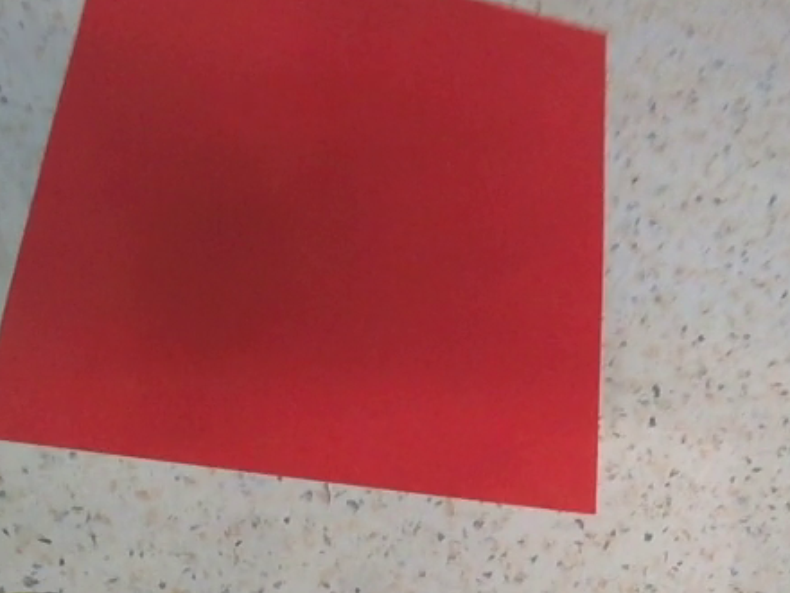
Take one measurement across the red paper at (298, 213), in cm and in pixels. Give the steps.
Actual size ≈ 19.6 cm
Edge pixels: (40, 180), (601, 252)
Size in pixels = √((601 − 40)² + (252 − 180)²) = 566 px
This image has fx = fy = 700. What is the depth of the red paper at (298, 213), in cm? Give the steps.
Distance from the camera = focal length × actual size / size in pixels = 700 × 19.6 / 566 = 24.2 cm
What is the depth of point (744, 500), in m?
0.251
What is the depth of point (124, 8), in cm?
24.3
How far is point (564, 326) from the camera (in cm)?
25.2
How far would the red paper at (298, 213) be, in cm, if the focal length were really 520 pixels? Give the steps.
Distance from the camera = focal length × actual size / size in pixels = 520 × 19.6 / 566 = 18.0 cm
